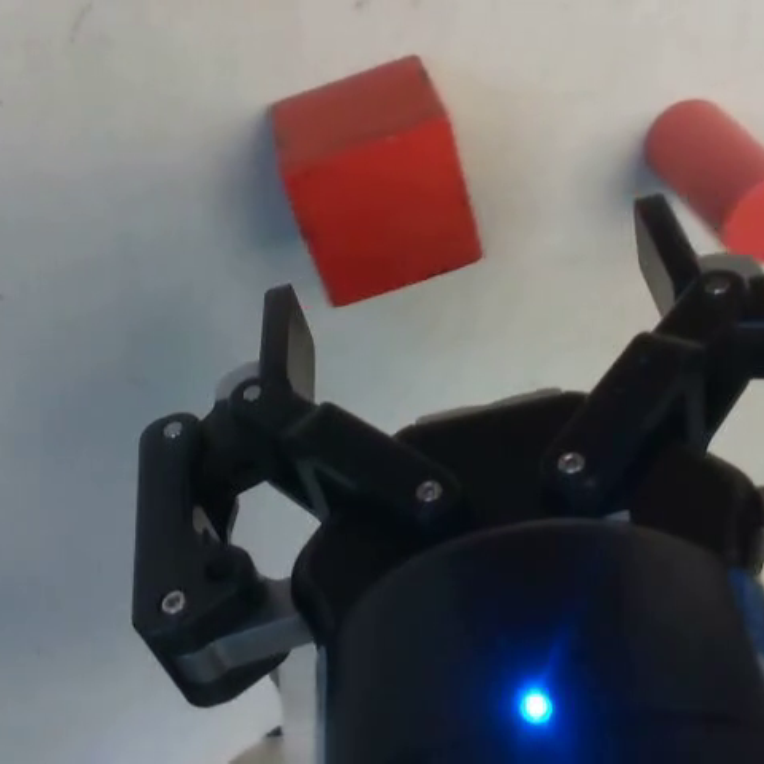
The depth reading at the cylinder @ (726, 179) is 28.0 cm.
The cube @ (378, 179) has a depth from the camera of 26.7 cm.
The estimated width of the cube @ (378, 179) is 4.9 cm.
